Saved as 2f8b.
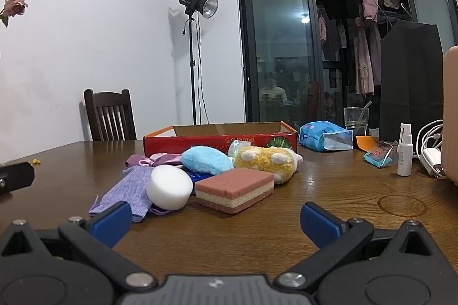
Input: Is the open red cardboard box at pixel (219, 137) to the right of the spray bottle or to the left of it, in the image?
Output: left
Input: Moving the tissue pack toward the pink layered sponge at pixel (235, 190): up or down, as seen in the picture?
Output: down
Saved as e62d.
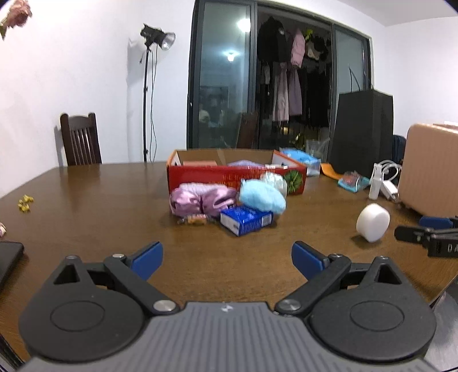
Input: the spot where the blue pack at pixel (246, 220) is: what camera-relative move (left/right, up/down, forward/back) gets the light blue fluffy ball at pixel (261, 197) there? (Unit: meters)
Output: 0.026 left; 0.034 down; 0.017 back
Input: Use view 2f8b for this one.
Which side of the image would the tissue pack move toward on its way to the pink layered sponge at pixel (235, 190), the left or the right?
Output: left
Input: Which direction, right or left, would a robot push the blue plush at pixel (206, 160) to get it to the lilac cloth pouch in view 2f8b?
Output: left
